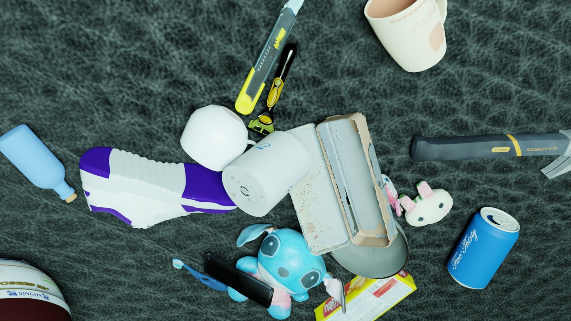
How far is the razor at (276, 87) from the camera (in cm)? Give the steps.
Opposite edges: (297, 48), (257, 133)
Real size across the line of sight ~ 13.7 cm
Apparent size = sqrt((297 - 257)**2 + (133 - 48)**2) = 94 px
Focal length ~ 410 px
Distance = focal length * real size / apparent size = 410 * 13.7 / 94 = 59.8 cm
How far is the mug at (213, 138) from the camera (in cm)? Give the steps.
Opposite edges: (189, 156), (239, 116)
Real size across the line of sight ~ 9.3 cm
Apparent size = sqrt((239 - 189)**2 + (156 - 116)**2) = 64 px
Distance = focal length * real size / apparent size = 410 * 9.3 / 64 = 59.6 cm
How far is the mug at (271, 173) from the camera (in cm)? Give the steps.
Opposite edges: (233, 202), (299, 141)
Real size across the line of sight ~ 13.0 cm
Apparent size = sqrt((299 - 233)**2 + (202 - 141)**2) = 90 px
Distance = focal length * real size / apparent size = 410 * 13.0 / 90 = 59.2 cm
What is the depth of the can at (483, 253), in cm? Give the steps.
Opposite edges: (505, 212), (459, 283)
Real size across the line of sight ~ 15.9 cm
Apparent size = sqrt((505 - 459)**2 + (283 - 212)**2) = 85 px
Distance = focal length * real size / apparent size = 410 * 15.9 / 85 = 76.7 cm
